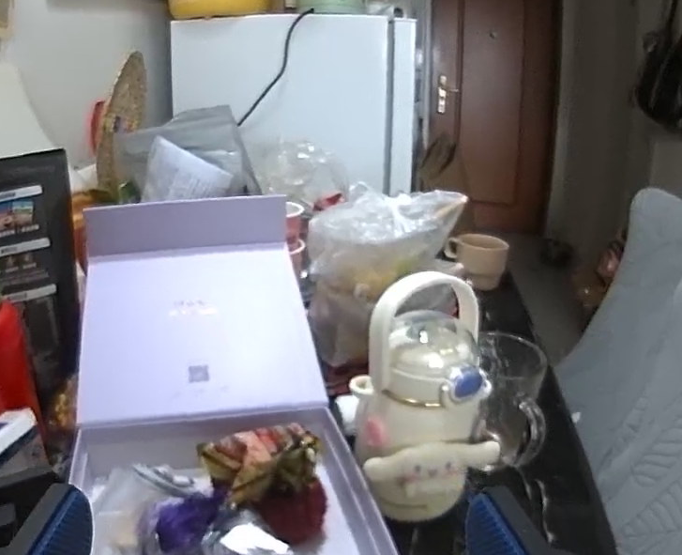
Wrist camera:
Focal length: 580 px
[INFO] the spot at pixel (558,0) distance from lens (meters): 3.45
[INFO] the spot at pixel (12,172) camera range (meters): 0.50
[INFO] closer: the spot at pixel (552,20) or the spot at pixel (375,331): spot at pixel (375,331)
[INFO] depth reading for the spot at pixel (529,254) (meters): 3.68
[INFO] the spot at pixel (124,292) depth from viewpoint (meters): 0.56
